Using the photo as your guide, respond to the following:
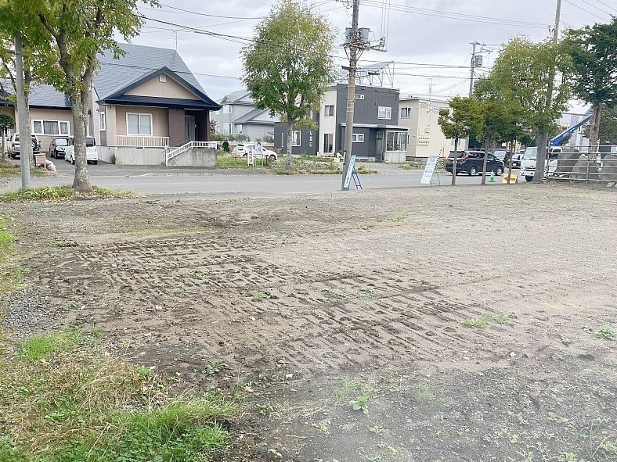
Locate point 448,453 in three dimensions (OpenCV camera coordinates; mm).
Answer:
(788, 1254, 2867)

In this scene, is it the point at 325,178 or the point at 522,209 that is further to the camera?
the point at 325,178

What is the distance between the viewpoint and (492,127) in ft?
78.8

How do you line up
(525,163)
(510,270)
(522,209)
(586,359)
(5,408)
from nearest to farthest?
(5,408) < (586,359) < (510,270) < (522,209) < (525,163)

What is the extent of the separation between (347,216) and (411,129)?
43271 mm

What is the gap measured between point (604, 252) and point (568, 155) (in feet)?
67.5

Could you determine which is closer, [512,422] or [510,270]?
[512,422]

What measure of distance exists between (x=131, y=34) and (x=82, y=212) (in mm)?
5993

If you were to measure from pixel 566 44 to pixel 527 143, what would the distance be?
31927mm

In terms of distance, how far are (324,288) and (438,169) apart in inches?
1445

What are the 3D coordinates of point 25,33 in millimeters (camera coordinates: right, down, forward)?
(-7520, -5263, 13508)

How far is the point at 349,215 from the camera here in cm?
1255

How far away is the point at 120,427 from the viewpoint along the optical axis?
297cm

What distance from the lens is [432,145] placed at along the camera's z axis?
5372cm

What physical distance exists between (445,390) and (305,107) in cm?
2870

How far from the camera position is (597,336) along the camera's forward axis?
4.60 metres

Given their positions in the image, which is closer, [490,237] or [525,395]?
[525,395]

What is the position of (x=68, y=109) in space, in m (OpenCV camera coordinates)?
(-18.50, -9.35, 39.19)

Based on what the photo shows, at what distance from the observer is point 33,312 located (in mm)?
4855

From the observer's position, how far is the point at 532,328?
4789 mm

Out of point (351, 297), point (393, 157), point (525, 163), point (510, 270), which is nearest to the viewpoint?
point (351, 297)

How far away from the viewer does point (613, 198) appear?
61.5ft

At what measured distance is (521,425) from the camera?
3150 mm
